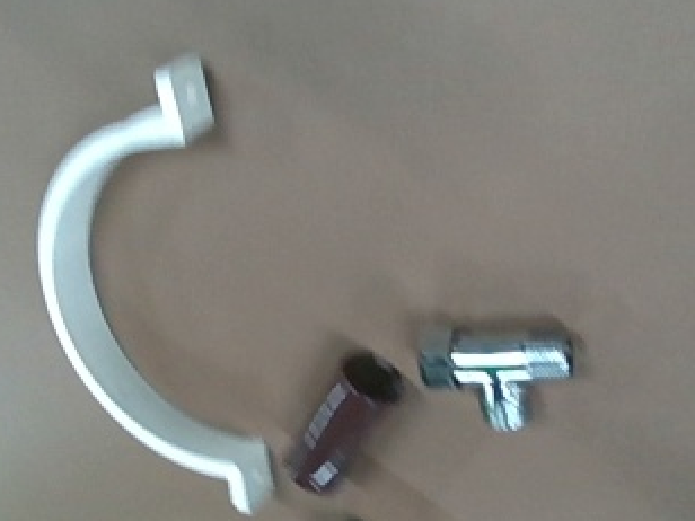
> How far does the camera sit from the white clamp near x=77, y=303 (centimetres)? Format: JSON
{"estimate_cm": 41.4}
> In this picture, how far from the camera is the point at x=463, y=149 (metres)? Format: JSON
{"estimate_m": 0.329}
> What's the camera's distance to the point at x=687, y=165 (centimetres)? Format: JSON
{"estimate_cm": 29.8}
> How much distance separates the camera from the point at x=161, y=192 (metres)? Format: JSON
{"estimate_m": 0.390}
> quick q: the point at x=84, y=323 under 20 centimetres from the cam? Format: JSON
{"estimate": false}
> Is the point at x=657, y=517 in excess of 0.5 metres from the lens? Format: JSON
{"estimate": false}
